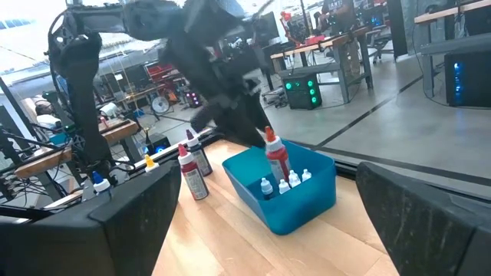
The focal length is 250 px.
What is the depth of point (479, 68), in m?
1.946
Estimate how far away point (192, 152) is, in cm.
56.1
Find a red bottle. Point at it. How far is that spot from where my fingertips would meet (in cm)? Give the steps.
Where the fingertips would meet: at (269, 181), depth ≈ 10.9 cm
Red bottle: at (277, 154), depth ≈ 37.9 cm
Forward = object depth − fingertip depth = 37.9 − 10.9 = 27.0 cm
Right of the fingertips ≈ 3.8 cm
Down from the fingertips ≈ 0.5 cm
Straight-line distance = √(forward² + right² + down²) = √(27.0² + 3.8² + 0.5²) = 27.3 cm
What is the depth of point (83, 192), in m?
0.634
